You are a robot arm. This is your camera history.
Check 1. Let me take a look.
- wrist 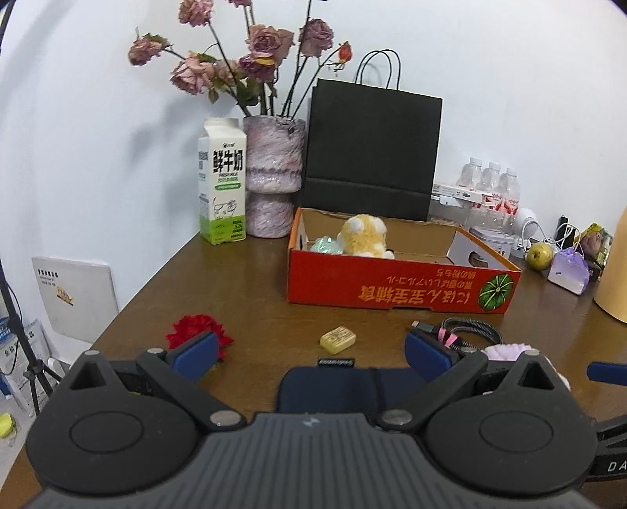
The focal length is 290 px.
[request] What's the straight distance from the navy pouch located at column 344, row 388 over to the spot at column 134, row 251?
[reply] 72.6 cm.
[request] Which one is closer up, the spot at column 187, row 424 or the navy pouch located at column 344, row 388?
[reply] The spot at column 187, row 424.
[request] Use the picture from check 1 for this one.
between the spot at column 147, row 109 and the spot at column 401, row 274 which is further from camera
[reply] The spot at column 147, row 109.
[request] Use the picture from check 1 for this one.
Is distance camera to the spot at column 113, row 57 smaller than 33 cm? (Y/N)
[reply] N.
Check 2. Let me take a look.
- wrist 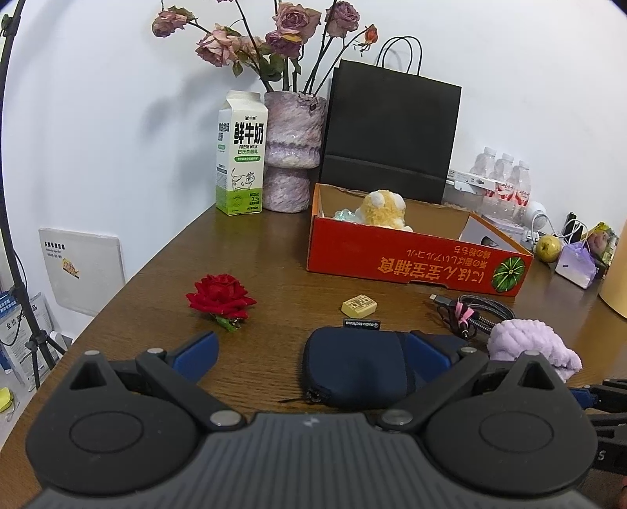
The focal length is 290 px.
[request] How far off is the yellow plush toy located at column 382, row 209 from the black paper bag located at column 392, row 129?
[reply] 23.3 cm.
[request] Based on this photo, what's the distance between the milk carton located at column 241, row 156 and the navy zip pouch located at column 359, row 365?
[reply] 41.9 cm.
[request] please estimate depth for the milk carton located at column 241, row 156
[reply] 48.0 cm.
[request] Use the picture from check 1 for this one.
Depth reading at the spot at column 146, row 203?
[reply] 65.1 cm.
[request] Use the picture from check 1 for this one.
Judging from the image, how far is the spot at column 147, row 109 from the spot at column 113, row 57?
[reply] 21.7 cm.
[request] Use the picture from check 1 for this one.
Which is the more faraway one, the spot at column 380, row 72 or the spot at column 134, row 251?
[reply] The spot at column 134, row 251.
